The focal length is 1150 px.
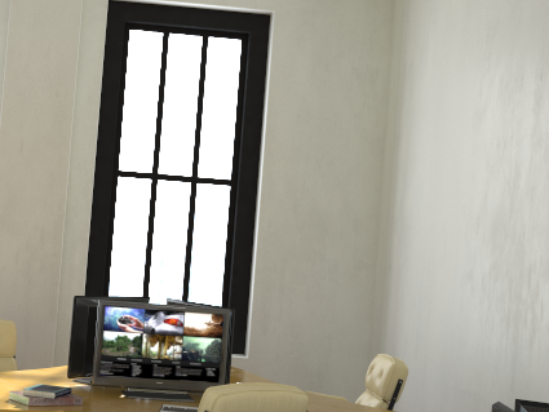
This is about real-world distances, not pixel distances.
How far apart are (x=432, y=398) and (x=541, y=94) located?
279 centimetres

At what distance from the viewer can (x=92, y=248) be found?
35.5 feet

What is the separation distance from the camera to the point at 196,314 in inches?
270

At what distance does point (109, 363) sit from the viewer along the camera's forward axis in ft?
22.0

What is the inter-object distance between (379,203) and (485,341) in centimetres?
304

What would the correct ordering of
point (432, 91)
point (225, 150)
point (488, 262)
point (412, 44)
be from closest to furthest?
point (488, 262)
point (432, 91)
point (412, 44)
point (225, 150)

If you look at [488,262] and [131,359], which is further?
[488,262]

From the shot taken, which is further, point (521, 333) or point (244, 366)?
point (244, 366)

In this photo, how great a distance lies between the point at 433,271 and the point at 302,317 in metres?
1.86

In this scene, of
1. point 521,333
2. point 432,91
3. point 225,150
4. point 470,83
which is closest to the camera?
point 521,333

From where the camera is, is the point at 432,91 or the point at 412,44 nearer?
the point at 432,91

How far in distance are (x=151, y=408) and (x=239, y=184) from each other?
5.01m

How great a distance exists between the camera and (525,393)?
7624 mm

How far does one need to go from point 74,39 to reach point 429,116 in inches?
129

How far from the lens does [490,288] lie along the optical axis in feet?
27.4

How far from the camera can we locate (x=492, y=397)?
8.13 m

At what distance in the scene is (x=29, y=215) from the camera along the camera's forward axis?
10.3 metres

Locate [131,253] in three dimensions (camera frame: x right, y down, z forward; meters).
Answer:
(-2.33, 0.78, 18.43)

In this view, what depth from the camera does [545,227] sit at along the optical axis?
752 centimetres

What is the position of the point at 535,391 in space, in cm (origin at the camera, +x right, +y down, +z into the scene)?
(162, 117, 747)

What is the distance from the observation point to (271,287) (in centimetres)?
1096

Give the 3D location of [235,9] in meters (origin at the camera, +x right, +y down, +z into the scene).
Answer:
(-0.38, -1.89, 11.07)

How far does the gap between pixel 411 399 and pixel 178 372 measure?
11.4 feet
